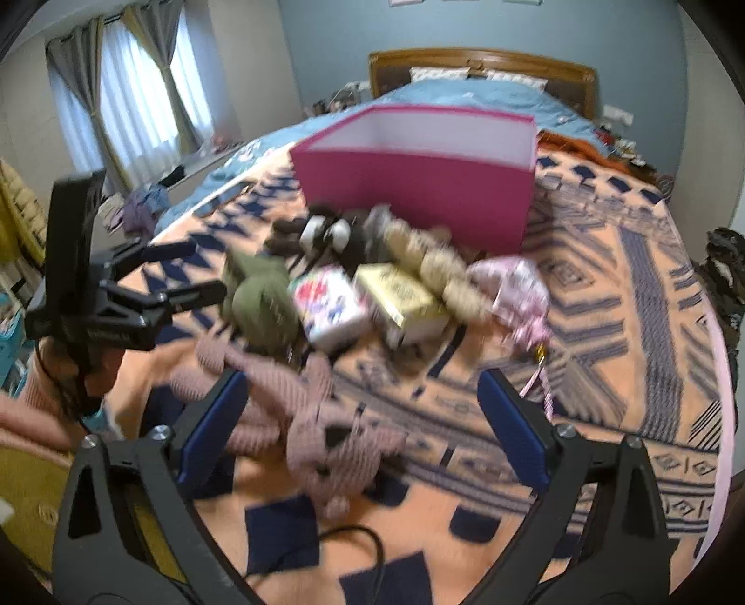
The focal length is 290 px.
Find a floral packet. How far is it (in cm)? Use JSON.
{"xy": [331, 303], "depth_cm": 24.1}
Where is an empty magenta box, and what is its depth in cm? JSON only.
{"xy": [419, 196], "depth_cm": 28.3}
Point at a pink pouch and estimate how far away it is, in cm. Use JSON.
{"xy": [517, 289], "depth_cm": 20.8}
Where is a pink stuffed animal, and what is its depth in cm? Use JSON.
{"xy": [308, 419], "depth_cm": 13.6}
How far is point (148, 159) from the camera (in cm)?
179.1
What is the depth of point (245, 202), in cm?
49.1
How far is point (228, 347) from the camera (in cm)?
21.8
